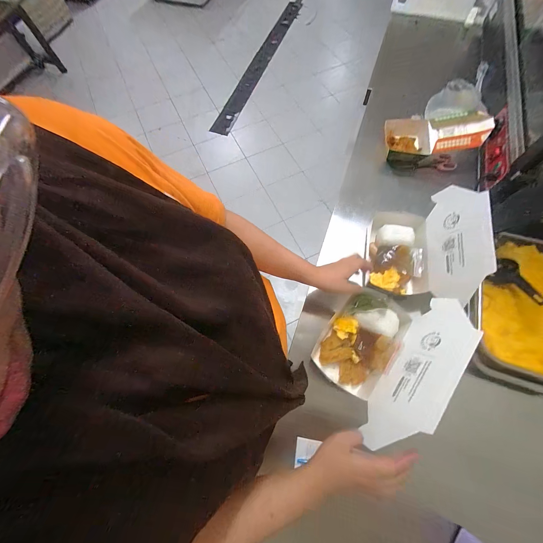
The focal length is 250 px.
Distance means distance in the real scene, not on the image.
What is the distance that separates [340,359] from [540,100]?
901mm

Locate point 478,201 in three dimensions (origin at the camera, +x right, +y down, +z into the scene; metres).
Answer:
(0.392, -0.132, 0.466)

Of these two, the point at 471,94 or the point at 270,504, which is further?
the point at 471,94

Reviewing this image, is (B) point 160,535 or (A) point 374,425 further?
(A) point 374,425

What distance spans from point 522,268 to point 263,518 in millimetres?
651

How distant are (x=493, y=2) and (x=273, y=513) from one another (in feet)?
5.624

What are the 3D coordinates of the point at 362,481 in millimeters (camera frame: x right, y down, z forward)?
(118, 272, 318)

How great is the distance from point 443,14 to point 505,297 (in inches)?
52.63

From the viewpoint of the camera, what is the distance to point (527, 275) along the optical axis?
0.509 m

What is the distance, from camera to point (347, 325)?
50.1 centimetres

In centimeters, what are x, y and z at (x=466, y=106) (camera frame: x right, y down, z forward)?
(58.5, -49.7, 73.9)

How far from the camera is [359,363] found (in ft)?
1.597

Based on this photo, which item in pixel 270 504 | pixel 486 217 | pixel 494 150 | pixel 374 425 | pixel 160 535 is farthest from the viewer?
pixel 494 150

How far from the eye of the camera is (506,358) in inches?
17.96

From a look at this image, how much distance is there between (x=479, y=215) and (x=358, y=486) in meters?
0.493

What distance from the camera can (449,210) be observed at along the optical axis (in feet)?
1.683

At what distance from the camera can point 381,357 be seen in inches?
18.48

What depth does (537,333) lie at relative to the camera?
470 millimetres

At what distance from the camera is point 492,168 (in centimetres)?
62.3

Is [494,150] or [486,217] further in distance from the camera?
[494,150]

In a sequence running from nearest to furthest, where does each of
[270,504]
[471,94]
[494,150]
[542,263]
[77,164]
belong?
[77,164] < [270,504] < [542,263] < [494,150] < [471,94]

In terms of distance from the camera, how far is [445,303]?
447 mm
